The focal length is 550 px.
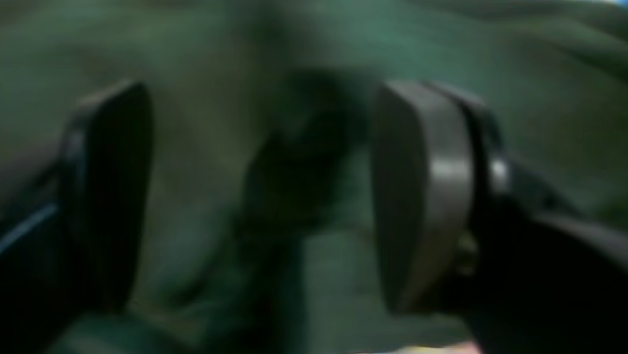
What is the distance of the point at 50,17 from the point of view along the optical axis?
0.174 metres

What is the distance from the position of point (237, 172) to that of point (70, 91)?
0.059 meters

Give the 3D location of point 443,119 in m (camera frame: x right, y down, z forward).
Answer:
(0.020, -0.009, 0.086)

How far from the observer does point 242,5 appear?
179mm

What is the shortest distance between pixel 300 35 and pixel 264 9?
15 millimetres

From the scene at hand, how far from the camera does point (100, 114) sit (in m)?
0.088

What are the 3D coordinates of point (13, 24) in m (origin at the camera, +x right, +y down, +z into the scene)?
(-0.100, -0.050, 0.172)

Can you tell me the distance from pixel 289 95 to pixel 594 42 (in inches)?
6.72

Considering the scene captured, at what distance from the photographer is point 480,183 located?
8.3cm

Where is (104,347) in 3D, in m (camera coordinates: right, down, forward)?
(-0.075, 0.060, 0.192)

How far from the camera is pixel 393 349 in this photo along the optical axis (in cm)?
24.0

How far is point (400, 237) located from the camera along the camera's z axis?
0.094 meters

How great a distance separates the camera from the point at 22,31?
17.2cm

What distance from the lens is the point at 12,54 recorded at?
171mm

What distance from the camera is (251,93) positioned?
0.179 meters
